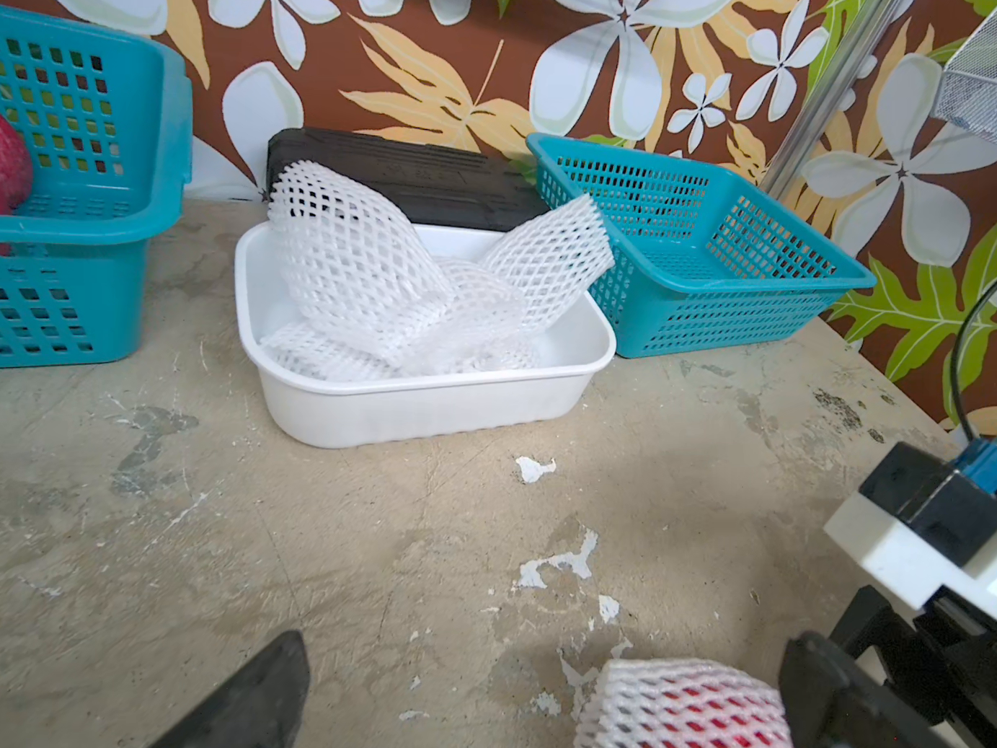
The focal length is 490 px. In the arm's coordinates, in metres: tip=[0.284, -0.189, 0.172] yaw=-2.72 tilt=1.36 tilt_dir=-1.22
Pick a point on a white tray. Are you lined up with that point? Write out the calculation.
White tray: at (329, 414)
Going straight down, the gripper lands: below the picture
Gap right in the picture ≈ -0.088 m
Gap up in the picture ≈ 0.155 m
Picture right, in the arm's axes = (cos(yaw), sin(yaw)) = (cos(-2.72), sin(-2.72)) = (-0.912, -0.409)
Picture up, in the arm's axes = (-sin(yaw), cos(yaw)) = (0.409, -0.912)
Move = gap right * picture right + gap up * picture up = -0.088 * (-0.912, -0.409) + 0.155 * (0.409, -0.912) = (0.144, -0.105) m
New position = tip + move = (0.284, -0.189) + (0.144, -0.105) = (0.428, -0.294) m
Length of the move = sqrt(0.144^2 + (-0.105)^2) = 0.178 m
Lined up (within 0.02 m)? 0.178 >= 0.02, so no
